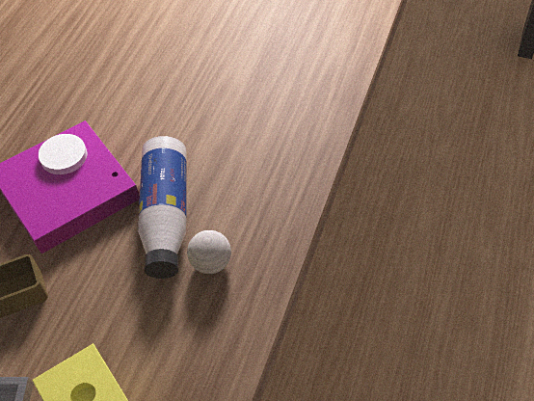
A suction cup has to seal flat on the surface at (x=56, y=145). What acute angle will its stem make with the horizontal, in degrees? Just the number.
90
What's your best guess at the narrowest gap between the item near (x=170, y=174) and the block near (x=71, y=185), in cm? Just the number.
0.4
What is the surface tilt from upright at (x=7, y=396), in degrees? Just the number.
90
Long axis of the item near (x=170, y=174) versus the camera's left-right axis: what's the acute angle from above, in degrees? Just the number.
87
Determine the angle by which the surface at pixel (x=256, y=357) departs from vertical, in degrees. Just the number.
90
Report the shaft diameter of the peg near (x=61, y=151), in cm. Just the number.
4.5
